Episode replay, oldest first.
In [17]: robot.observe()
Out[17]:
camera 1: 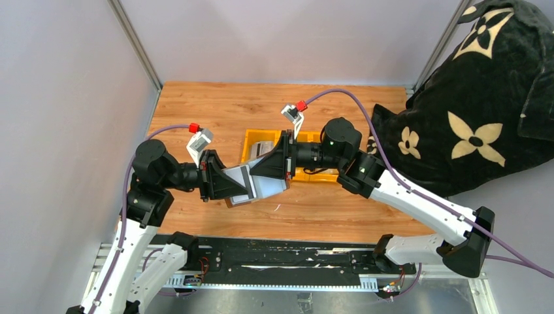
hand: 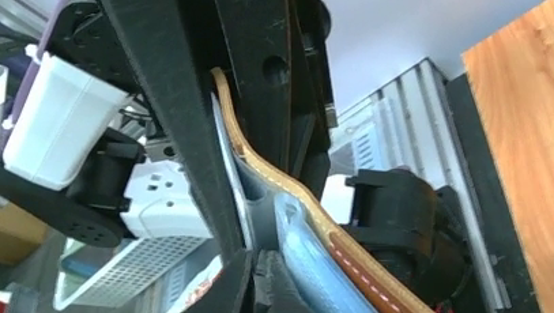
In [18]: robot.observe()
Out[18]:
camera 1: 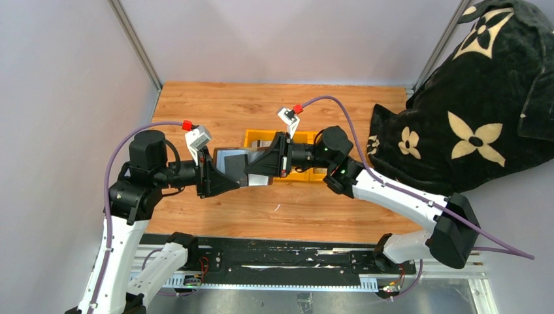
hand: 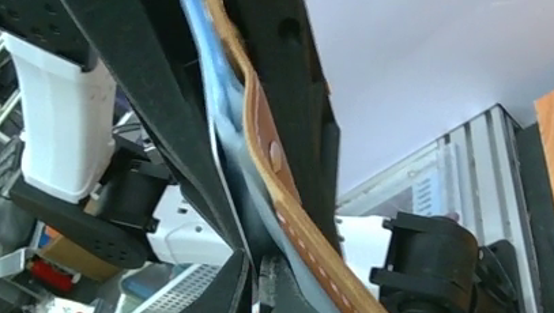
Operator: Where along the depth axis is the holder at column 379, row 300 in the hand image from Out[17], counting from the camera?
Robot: Roughly 4.9 inches from the viewpoint.
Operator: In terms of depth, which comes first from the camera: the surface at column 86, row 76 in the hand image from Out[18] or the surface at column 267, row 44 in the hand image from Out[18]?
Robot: The surface at column 267, row 44 in the hand image from Out[18] sits closer.
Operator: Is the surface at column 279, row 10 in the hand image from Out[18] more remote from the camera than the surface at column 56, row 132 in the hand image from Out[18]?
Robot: No
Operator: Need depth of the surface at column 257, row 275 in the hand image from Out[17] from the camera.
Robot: Close to 4.9 inches.
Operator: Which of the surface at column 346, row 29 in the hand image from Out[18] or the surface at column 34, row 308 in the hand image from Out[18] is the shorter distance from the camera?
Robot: The surface at column 346, row 29 in the hand image from Out[18], by the look of it.
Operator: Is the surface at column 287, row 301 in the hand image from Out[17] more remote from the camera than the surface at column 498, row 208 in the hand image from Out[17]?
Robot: No
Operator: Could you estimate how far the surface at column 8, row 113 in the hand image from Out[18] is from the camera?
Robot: 165.8 inches, roughly.
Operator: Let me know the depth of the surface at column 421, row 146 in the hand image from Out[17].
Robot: 26.6 inches, roughly.
